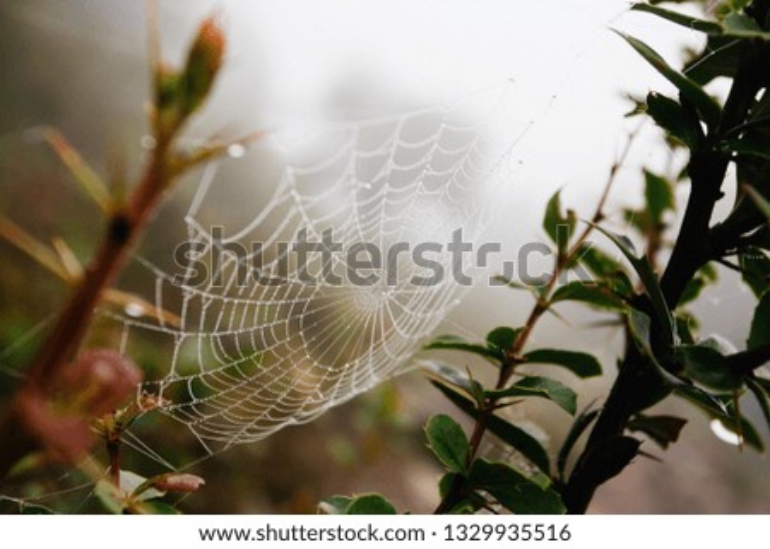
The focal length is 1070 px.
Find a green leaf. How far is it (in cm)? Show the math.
Location: (502, 430)
Edges: (433, 383), (550, 464)
Apparent size = sqrt((550 - 433)^2 + (464 - 383)^2) = 142 px
True size: about 3.2 cm
Distance = focal length * true size / apparent size = 1070 * 3.2 / 142 = 24.1 cm
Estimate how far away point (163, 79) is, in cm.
15.9
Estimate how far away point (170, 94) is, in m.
0.16
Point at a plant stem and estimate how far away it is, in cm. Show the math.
Location: (529, 330)
Edges: (437, 512), (635, 132)
Apparent size = sqrt((635 - 437)^2 + (512 - 132)^2) = 428 px
True size: about 10.1 cm
Distance = focal length * true size / apparent size = 1070 * 10.1 / 428 = 25.2 cm
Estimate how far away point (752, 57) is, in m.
0.22
